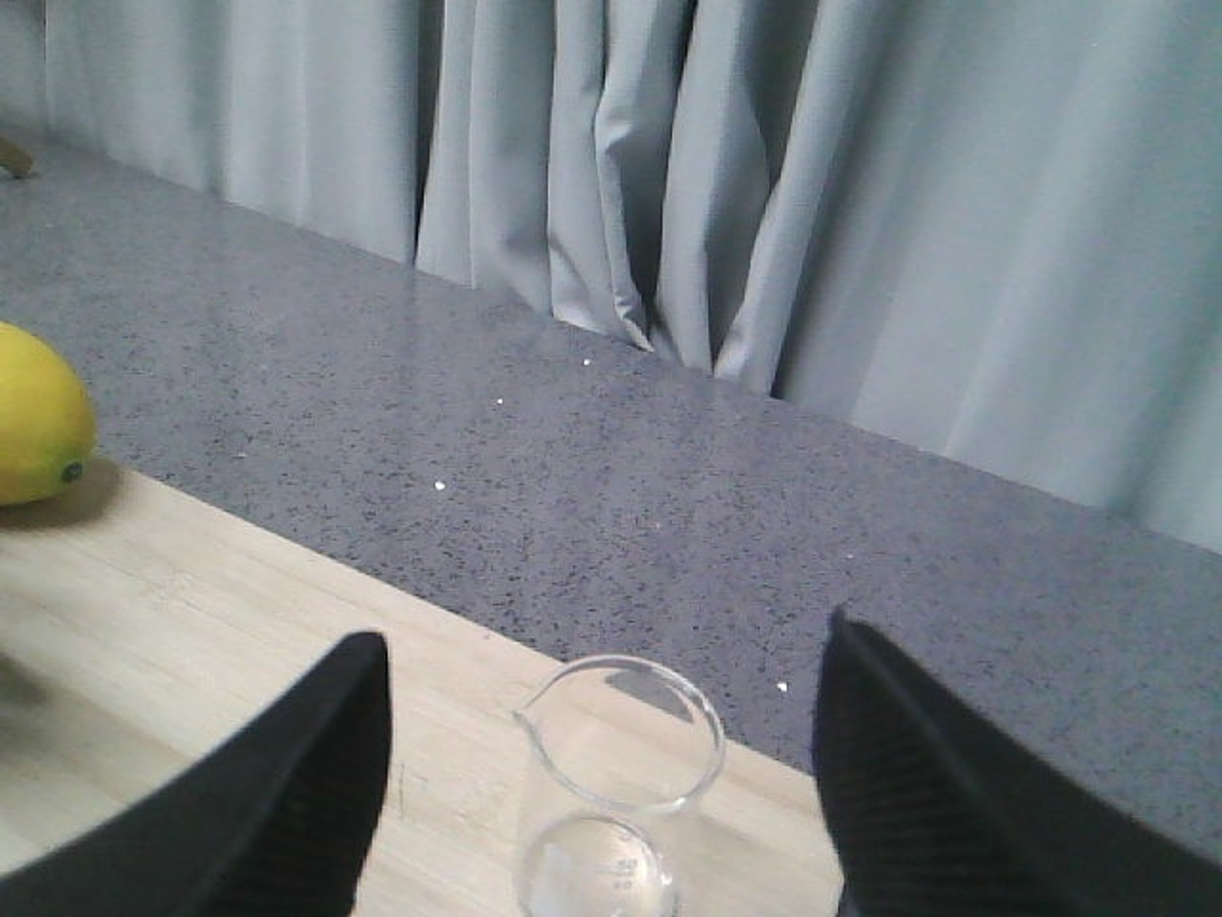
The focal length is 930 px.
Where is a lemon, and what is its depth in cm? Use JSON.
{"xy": [48, 428], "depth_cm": 33.3}
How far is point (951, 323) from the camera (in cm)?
56.0
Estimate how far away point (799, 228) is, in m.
0.553
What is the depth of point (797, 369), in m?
0.617
